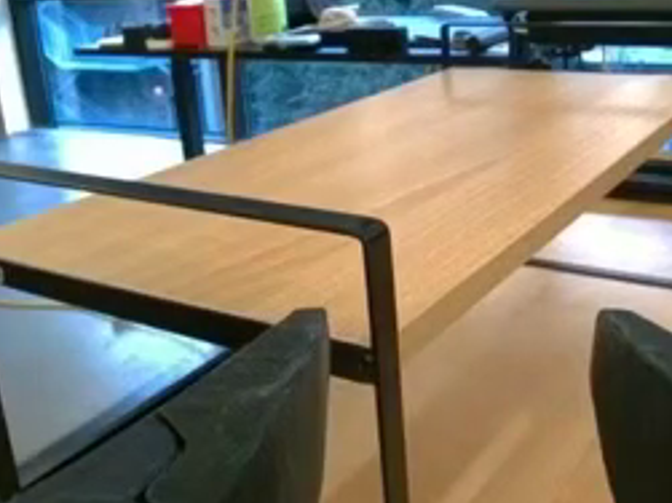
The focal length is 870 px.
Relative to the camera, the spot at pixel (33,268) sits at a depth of 326 millimetres.
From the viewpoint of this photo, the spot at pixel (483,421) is 478 millimetres away.
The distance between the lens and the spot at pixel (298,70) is 3076 millimetres.
